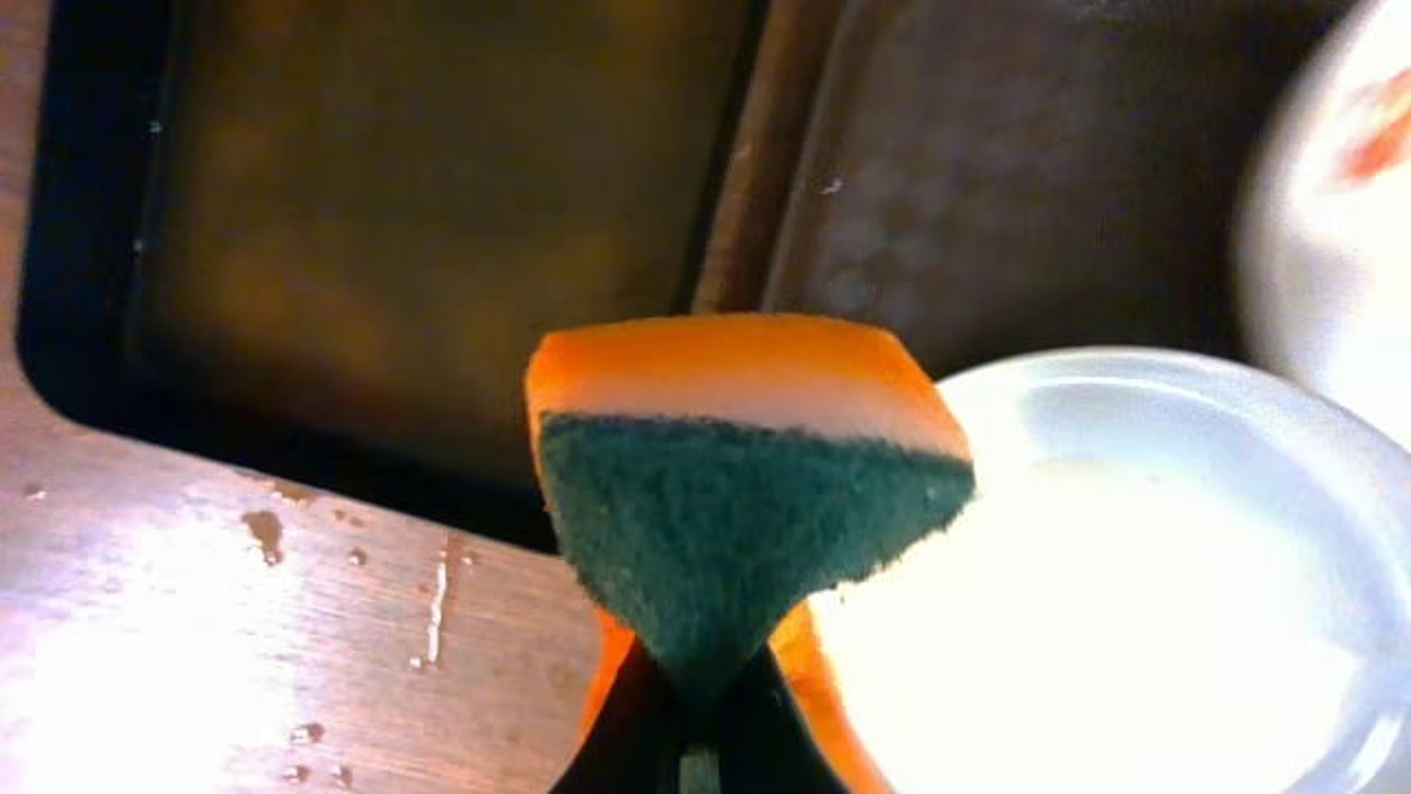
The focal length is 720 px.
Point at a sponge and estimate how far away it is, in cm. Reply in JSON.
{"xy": [752, 455], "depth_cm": 7.1}
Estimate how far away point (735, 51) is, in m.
0.22
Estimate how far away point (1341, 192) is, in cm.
21.2
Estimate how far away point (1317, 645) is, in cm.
24.3
